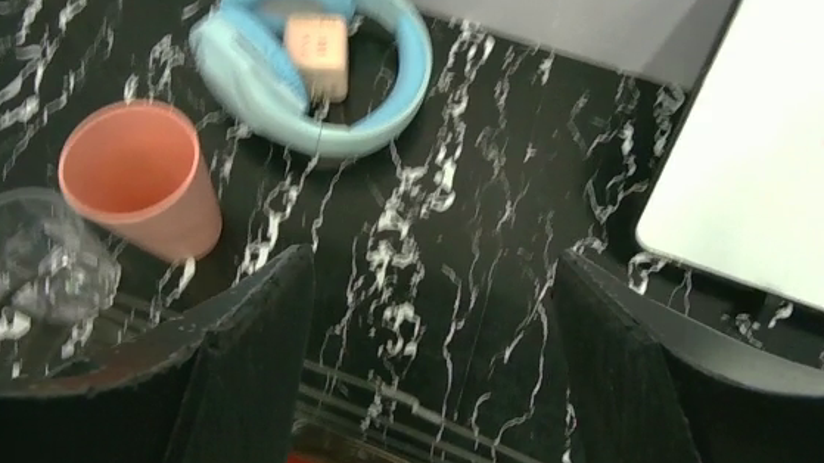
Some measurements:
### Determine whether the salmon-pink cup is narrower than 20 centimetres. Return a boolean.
true

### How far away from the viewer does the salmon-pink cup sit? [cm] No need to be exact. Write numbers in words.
forty-two centimetres

